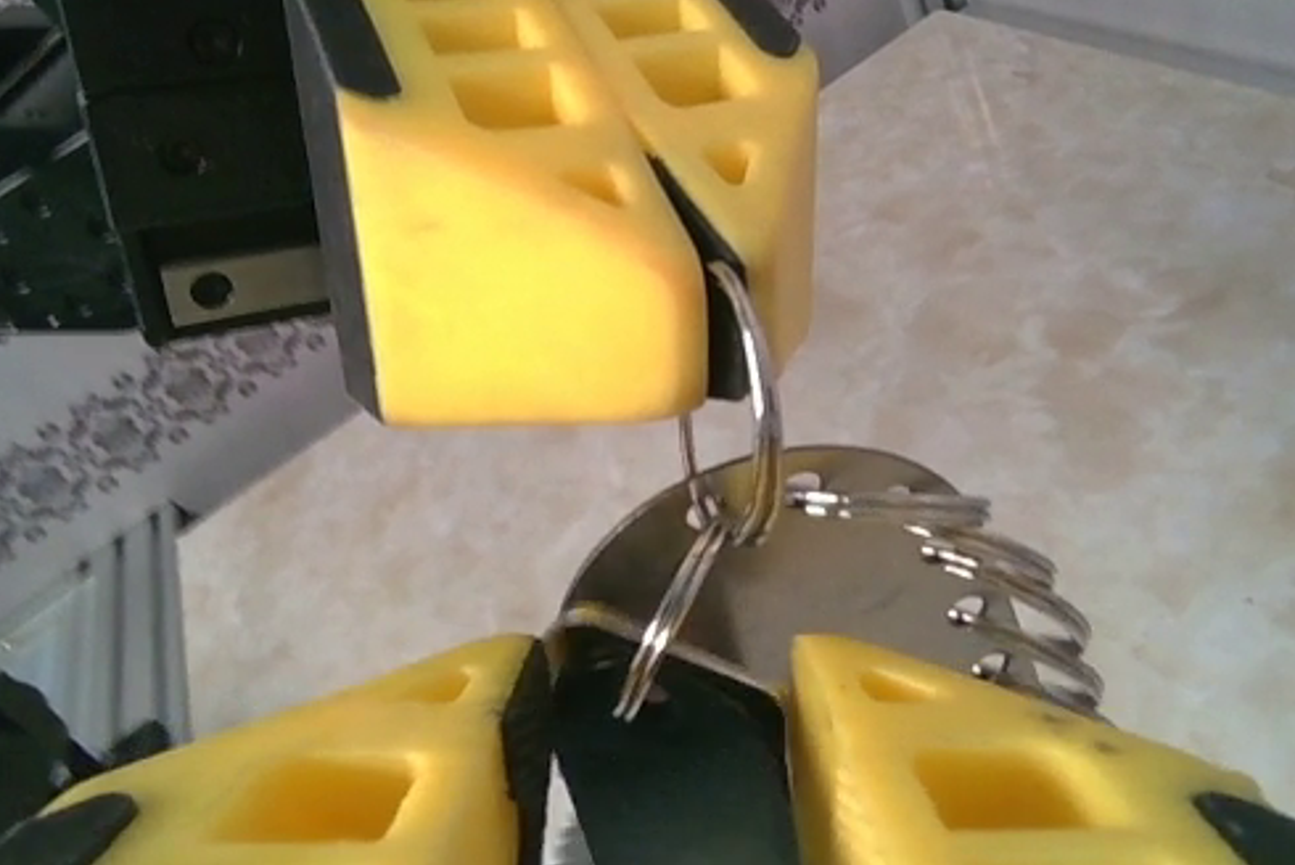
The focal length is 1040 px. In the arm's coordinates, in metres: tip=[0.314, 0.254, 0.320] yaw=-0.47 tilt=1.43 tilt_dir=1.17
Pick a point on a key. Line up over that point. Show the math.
Key: pixel (662, 813)
Going straight down, the gripper lands at: (684, 708)
Offset right in the picture ~ -0.008 m
Offset up in the picture ~ -0.003 m
Picture right, in the arm's axes = (cos(yaw), sin(yaw)) = (cos(-0.47), sin(-0.47)) = (0.892, -0.453)
Picture up, in the arm's axes = (-sin(yaw), cos(yaw)) = (0.453, 0.892)
Move = offset right * picture right + offset up * picture up = -0.008 * (0.892, -0.453) + (-0.003) * (0.453, 0.892) = (-0.008, 0.001) m
New position = tip + move = (0.314, 0.254) + (-0.008, 0.001) = (0.306, 0.255) m
Distance to move = sqrt((-0.008)**2 + 0.001**2) = 0.008 m
Lined up to begin with (within 0.02 m)? 0.008 < 0.02, so yes
